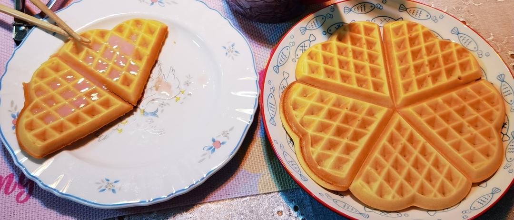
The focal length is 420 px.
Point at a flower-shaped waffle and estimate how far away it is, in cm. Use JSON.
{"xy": [393, 116], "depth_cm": 40.2}
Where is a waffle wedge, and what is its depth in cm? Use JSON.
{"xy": [407, 173], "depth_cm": 36.8}
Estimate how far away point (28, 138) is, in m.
0.369
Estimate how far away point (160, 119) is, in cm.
40.9
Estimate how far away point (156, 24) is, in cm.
44.1
